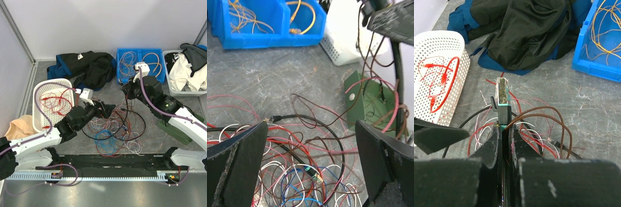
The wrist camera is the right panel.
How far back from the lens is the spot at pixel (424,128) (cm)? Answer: Roughly 23.0 cm.
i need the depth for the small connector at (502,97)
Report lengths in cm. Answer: Roughly 13.5 cm.
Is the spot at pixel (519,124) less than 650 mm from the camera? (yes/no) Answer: Yes.
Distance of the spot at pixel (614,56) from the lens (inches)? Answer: I'd say 17.1 in.
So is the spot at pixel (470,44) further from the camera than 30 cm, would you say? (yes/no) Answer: Yes.
